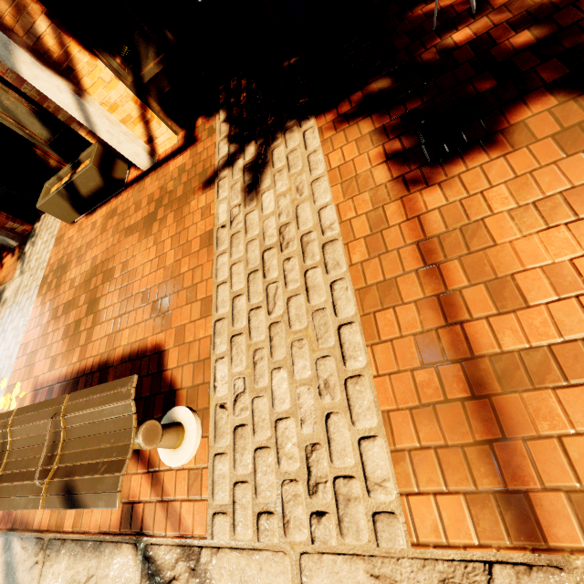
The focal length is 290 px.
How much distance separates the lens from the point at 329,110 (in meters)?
2.84

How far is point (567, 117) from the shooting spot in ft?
5.80

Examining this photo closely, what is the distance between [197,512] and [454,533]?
1.60 m

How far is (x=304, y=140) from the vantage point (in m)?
2.84

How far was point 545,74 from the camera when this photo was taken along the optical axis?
6.31 feet

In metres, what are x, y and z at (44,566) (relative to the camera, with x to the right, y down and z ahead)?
(-2.11, 2.34, 2.49)

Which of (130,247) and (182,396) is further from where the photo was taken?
(130,247)

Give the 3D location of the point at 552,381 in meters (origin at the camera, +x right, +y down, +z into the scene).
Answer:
(1.23, 0.42, 1.38)

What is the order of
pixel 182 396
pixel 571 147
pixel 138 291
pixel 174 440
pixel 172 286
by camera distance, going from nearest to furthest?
pixel 571 147
pixel 174 440
pixel 182 396
pixel 172 286
pixel 138 291

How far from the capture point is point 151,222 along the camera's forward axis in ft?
12.4

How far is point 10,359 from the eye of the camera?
4293 millimetres

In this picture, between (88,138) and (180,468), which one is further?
(88,138)

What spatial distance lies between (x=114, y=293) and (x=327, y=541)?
3375 millimetres

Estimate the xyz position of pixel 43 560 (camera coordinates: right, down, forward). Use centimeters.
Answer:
(-215, 232, 252)

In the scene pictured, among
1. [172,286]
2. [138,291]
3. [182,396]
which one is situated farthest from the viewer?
[138,291]

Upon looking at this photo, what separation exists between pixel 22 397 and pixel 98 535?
247 cm

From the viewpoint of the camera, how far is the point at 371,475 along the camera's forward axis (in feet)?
5.14

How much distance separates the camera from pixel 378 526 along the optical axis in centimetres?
147

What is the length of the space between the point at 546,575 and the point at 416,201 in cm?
197

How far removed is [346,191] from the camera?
239 cm

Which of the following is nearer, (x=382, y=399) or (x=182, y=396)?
(x=382, y=399)

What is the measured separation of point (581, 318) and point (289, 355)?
159 centimetres

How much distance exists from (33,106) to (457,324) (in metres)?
6.13
